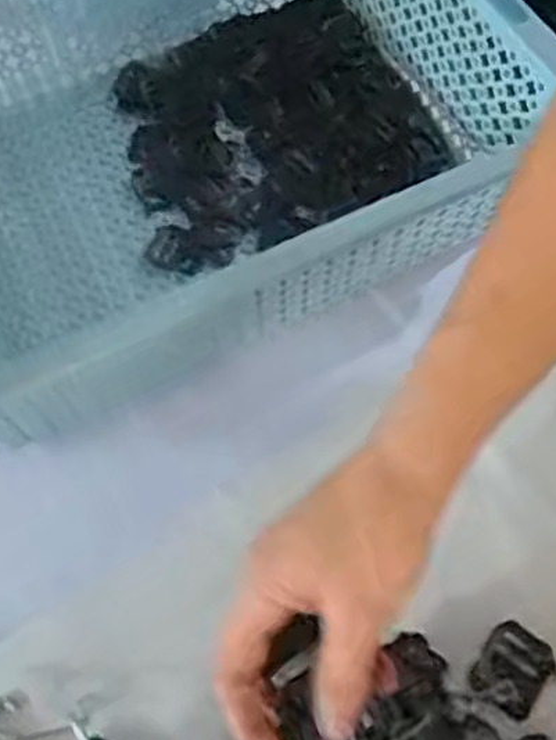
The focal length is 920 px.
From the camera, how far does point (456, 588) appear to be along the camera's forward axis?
47.8cm

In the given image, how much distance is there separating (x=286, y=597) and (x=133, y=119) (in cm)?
36.4

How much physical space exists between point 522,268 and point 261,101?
311 mm

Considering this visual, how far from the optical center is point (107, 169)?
0.591 metres

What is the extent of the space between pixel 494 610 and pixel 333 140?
298 millimetres

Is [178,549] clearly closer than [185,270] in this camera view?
Yes

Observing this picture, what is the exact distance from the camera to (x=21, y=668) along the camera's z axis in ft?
1.569

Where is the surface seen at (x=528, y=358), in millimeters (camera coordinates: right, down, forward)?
(99, -6, 367)

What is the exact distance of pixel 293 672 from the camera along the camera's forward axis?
38.9 cm

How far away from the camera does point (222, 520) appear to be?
50.3 cm

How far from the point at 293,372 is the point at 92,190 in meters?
0.180

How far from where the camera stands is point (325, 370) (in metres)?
0.532

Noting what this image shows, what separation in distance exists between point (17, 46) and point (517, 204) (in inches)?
15.11

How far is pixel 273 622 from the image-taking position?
0.377 meters

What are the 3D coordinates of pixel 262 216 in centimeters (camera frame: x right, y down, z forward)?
(-0.9, -9.8, 57.4)

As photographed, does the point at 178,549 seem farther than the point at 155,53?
No

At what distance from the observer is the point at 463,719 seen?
44.3cm

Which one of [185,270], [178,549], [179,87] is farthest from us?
[179,87]

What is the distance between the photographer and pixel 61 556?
0.497m

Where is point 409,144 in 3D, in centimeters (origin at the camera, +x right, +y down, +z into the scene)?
(8.6, -14.7, 58.3)

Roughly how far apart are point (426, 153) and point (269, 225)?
0.112 m

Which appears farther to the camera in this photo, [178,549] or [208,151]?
[208,151]

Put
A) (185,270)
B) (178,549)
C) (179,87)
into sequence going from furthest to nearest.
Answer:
1. (179,87)
2. (185,270)
3. (178,549)
